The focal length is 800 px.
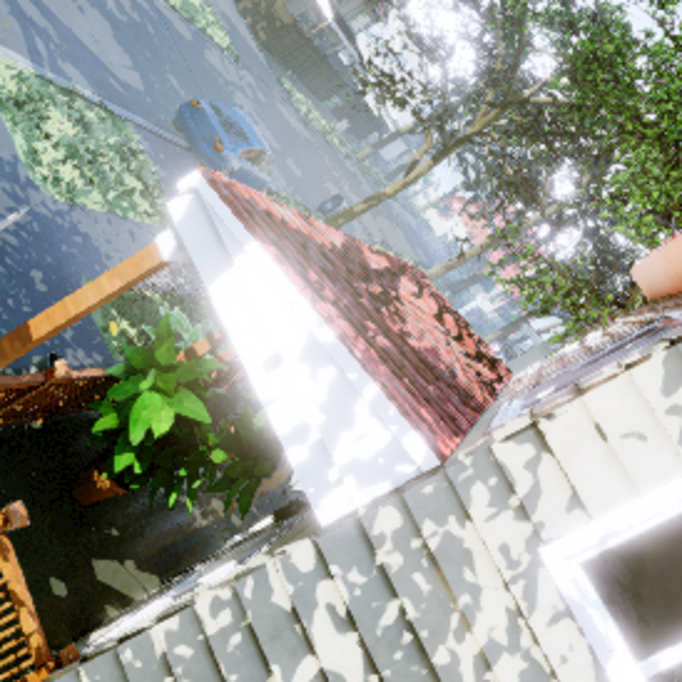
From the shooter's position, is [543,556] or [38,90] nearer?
[543,556]

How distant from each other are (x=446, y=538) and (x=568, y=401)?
89 cm

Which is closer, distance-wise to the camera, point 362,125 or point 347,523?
point 347,523

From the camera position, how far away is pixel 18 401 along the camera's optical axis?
20.3 ft

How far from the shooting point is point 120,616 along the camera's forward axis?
6756mm

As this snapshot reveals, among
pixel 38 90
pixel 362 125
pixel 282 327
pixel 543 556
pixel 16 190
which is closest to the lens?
pixel 543 556

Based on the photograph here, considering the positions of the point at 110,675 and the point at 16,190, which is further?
the point at 16,190

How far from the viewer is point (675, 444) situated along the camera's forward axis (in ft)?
12.8

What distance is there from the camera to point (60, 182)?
1104cm

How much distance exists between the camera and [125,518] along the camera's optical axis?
26.2 feet

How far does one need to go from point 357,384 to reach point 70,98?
11.0m

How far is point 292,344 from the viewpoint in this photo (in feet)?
14.3

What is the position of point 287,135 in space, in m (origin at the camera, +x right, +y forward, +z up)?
(-2.25, 31.64, 8.59)

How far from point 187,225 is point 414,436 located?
1703mm

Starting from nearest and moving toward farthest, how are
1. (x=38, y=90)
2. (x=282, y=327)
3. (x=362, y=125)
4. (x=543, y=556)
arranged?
(x=543, y=556) < (x=282, y=327) < (x=38, y=90) < (x=362, y=125)

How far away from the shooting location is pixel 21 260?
9197mm

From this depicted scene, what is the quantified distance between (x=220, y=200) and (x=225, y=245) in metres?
0.25

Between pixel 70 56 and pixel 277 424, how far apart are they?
12.2 metres

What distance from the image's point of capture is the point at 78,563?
23.2 feet

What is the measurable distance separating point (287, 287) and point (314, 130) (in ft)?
124

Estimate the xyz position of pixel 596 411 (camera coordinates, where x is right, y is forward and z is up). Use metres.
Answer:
(1.19, 3.96, -0.28)

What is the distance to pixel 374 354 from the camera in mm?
4647

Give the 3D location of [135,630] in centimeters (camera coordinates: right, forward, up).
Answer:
(-111, 462, -147)
